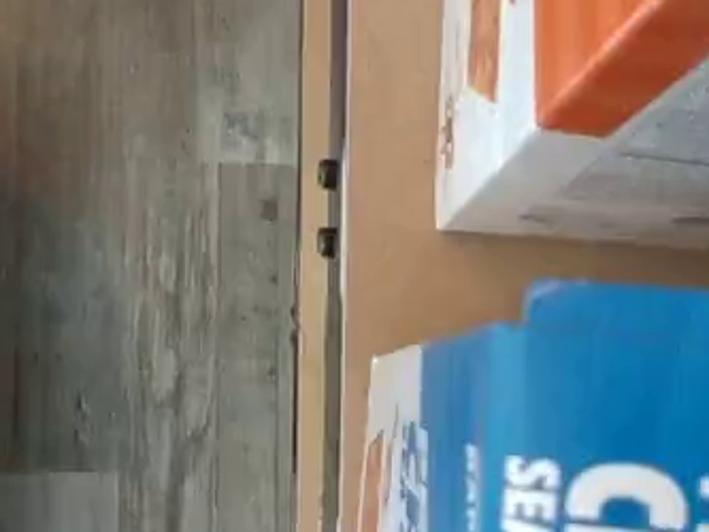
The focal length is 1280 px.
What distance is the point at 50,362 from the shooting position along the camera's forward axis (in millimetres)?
1041

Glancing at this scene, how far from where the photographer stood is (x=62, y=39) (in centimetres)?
106.9

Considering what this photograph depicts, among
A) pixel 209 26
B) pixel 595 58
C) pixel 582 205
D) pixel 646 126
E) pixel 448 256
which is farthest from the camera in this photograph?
pixel 209 26

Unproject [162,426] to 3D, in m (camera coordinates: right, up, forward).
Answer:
(-0.153, -0.129, 1.041)

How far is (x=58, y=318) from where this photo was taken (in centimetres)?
104.5

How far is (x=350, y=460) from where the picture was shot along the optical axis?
0.326 meters

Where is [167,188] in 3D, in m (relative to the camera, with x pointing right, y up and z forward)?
(-0.152, 0.063, 1.061)

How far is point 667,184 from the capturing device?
9.23 inches

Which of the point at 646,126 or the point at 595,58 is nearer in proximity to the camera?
the point at 595,58

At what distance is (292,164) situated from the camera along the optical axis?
3.508ft

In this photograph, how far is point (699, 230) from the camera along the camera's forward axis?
293 mm

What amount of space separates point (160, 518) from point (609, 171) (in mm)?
858

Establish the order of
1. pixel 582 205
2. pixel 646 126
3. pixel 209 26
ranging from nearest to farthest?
pixel 646 126, pixel 582 205, pixel 209 26

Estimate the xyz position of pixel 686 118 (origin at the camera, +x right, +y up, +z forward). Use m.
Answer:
(0.048, 0.022, 0.184)

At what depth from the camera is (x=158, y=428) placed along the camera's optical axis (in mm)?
1040

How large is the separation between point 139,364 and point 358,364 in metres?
0.742

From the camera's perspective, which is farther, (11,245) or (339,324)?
(11,245)

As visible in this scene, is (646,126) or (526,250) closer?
(646,126)

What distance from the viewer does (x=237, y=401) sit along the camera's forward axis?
104.7 cm

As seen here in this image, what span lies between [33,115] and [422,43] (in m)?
0.778

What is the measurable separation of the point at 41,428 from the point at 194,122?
0.901ft

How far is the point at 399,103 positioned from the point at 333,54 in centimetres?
5.7

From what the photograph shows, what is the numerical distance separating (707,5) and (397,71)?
0.202 metres
